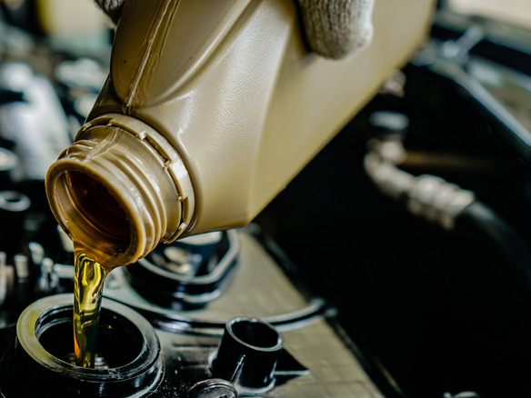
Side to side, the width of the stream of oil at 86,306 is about 1.1 centimetres.
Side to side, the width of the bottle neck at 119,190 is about 5.0 centimetres.
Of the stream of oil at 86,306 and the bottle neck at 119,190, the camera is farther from the stream of oil.
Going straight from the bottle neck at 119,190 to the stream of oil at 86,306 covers 7.2 centimetres.
